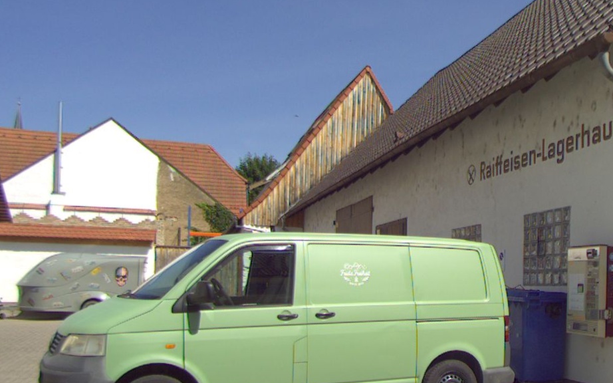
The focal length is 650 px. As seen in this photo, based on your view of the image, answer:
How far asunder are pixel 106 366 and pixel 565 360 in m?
5.51

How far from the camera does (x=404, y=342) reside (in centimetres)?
651

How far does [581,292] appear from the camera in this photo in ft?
23.7

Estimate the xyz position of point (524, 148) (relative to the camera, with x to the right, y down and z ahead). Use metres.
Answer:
(3.19, -0.63, 9.38)

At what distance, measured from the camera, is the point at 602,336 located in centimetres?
721

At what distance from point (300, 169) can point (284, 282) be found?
19.5 metres

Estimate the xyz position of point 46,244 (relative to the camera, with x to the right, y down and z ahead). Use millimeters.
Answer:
(-8597, 1812, 23760)

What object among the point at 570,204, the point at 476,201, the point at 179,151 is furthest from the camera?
the point at 179,151

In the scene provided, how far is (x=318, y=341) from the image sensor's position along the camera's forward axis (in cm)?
622

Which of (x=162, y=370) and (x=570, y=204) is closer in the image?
(x=162, y=370)

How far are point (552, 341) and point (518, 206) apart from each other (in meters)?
2.25

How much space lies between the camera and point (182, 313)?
5878mm

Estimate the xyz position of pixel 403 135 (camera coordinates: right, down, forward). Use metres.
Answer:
(1.73, -0.95, 11.76)

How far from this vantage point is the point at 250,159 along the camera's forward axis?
5646cm

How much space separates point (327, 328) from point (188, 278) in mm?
1345

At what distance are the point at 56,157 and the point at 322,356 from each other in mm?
35669

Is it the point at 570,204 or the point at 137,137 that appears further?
the point at 137,137

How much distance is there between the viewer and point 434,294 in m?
6.75

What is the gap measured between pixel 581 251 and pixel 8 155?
40.0 meters

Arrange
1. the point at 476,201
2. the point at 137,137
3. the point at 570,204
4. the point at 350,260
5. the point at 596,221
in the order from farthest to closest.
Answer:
the point at 137,137
the point at 476,201
the point at 570,204
the point at 596,221
the point at 350,260

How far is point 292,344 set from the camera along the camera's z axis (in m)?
6.12

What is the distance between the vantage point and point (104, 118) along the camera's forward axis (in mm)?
39680
